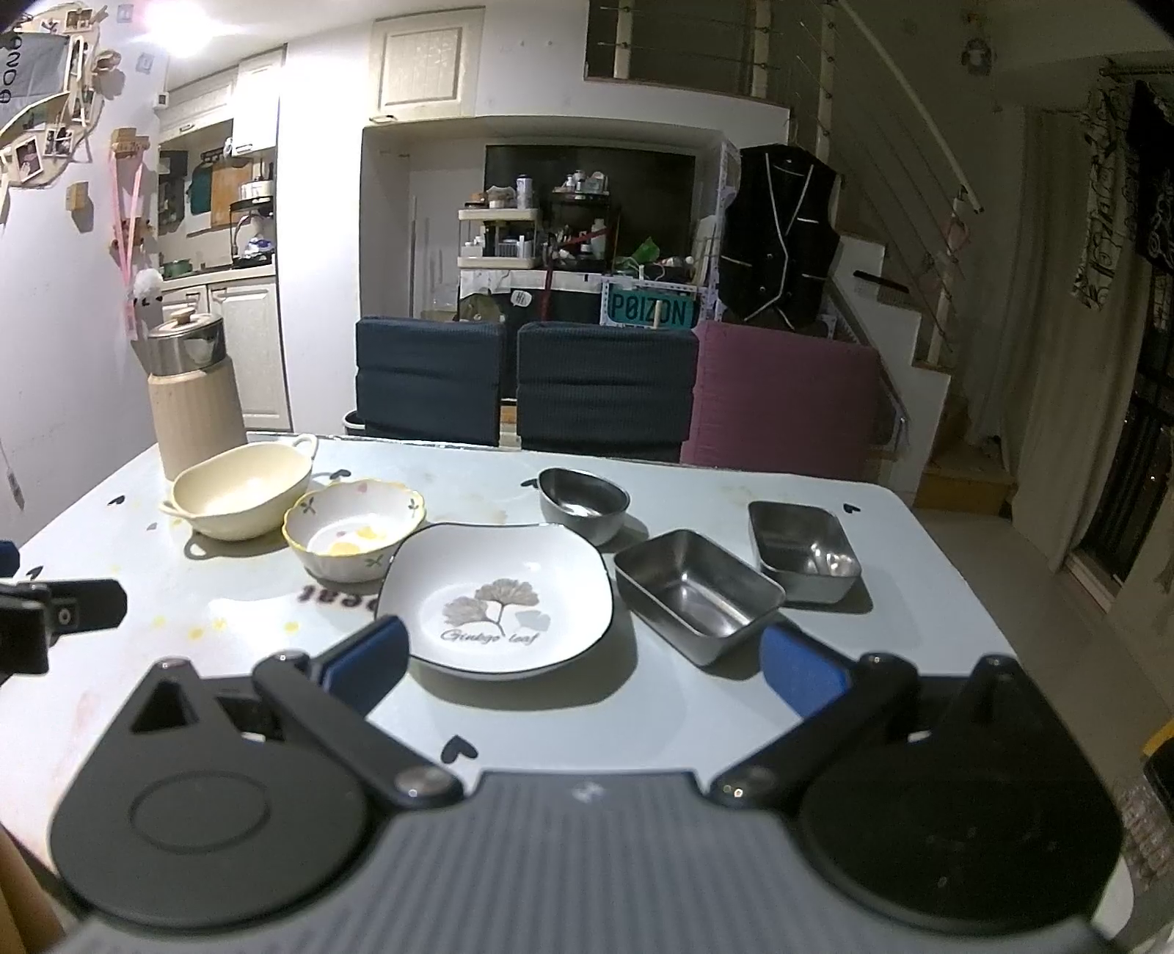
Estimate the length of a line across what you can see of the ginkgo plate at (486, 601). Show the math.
Real size ~ 19.3 cm
Edge pixels: (379, 601), (612, 602)
Size in pixels = sqrt((612 - 379)**2 + (602 - 601)**2) = 233 px
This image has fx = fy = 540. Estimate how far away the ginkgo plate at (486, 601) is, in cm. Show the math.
Distance from the camera = focal length * real size / size in pixels = 540 * 19.3 / 233 = 44.7 cm
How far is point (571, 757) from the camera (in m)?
0.34
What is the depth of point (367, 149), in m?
1.78
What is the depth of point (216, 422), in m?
0.60
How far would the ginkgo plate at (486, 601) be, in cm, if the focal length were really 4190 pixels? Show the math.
Distance from the camera = focal length * real size / size in pixels = 4190 * 19.3 / 233 = 347.1 cm
